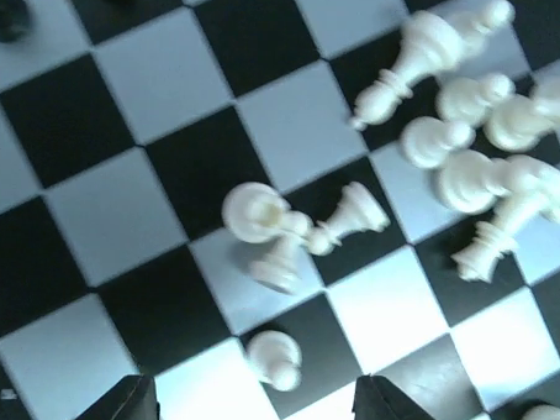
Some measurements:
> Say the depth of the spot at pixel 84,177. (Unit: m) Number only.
0.140
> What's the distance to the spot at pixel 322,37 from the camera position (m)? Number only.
0.154
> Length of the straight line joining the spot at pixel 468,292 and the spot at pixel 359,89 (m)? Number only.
0.075
